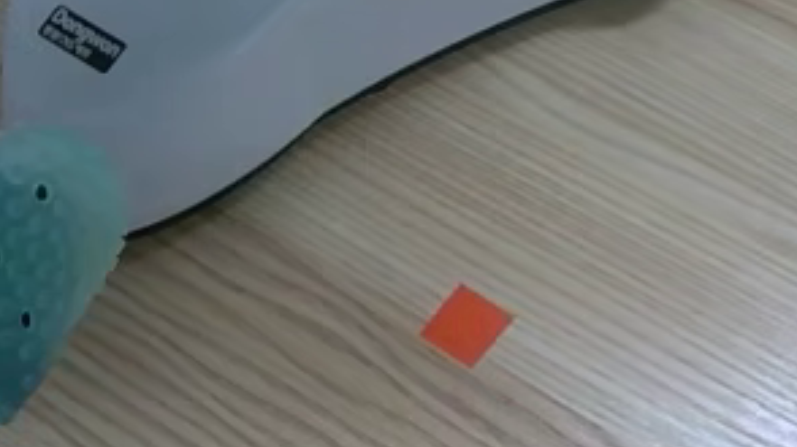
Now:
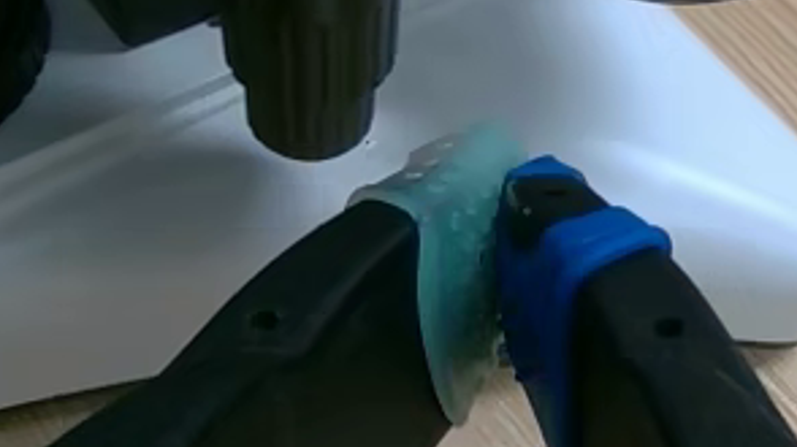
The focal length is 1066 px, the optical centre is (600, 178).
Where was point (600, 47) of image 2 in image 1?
out of view
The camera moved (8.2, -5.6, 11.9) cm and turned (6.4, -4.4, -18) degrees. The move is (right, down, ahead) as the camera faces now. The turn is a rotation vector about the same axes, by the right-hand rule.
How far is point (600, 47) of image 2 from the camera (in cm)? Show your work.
Match in image 1: out of view, so can't triangulate
Estimated depth ≈ 24.5 cm
